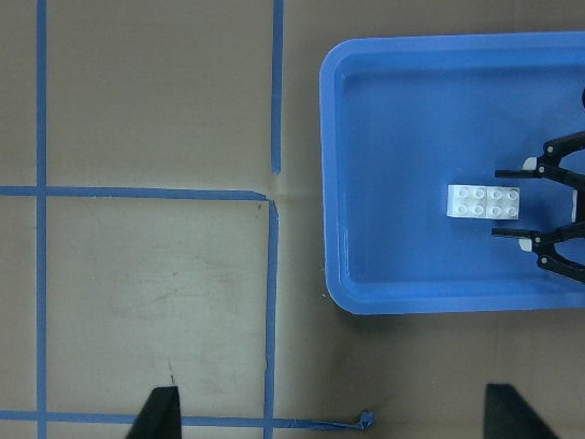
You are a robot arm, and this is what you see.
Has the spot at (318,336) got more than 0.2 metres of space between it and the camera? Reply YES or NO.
YES.

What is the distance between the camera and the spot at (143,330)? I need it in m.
0.528

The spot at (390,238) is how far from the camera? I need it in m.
0.516

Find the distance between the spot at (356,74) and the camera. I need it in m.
0.502

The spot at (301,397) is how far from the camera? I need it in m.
0.530

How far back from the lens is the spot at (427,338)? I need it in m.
0.523

